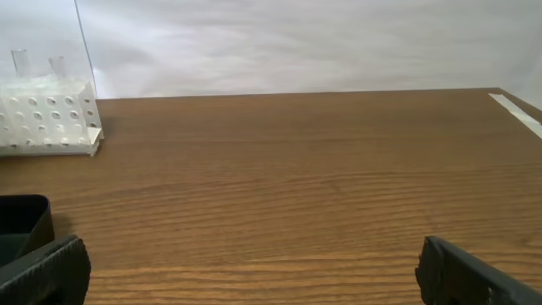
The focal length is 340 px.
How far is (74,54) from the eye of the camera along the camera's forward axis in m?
0.551

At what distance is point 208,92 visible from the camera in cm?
62.5

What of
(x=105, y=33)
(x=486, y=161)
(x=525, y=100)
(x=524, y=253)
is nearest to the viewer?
(x=524, y=253)

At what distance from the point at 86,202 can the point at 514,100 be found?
73.8 centimetres

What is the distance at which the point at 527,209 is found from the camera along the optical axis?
1.287 ft

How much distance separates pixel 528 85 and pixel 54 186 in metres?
0.857

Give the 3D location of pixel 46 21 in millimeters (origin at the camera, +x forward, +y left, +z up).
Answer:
(518, 356, 208)

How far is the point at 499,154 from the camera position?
49.3cm

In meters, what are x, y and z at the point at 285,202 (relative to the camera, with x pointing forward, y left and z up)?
(0.384, -0.016, -0.056)

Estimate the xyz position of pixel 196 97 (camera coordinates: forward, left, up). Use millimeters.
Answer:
(618, 136, 100)

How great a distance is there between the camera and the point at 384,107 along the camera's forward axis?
612 millimetres

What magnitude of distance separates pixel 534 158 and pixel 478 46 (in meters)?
0.265

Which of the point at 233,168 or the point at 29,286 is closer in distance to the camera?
the point at 29,286

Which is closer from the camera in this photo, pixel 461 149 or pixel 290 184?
pixel 290 184

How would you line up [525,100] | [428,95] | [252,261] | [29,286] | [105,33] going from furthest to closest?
[525,100] > [428,95] > [105,33] > [252,261] > [29,286]

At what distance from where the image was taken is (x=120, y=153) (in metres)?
0.454

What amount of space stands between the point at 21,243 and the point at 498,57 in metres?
0.810

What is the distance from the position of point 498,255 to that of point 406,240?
3.31 inches

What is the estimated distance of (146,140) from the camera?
483 millimetres

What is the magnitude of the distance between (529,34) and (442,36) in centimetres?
17.3

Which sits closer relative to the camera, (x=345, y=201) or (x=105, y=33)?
(x=345, y=201)

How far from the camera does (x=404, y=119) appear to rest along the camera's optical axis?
0.570 meters

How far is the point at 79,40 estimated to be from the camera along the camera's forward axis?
1.774 ft
